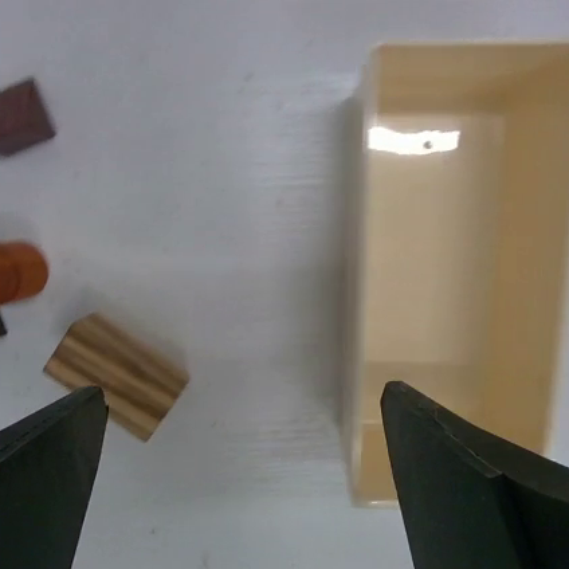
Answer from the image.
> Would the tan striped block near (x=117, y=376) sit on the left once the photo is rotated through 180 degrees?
no
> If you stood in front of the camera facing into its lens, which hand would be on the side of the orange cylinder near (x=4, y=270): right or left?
right
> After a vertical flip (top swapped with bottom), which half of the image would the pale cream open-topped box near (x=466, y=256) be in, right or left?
right
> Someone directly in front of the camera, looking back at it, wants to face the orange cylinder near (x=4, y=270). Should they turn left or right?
right
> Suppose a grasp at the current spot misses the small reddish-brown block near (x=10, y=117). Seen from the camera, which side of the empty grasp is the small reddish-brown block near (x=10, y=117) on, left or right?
left
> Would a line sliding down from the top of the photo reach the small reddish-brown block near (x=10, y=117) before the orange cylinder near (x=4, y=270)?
yes
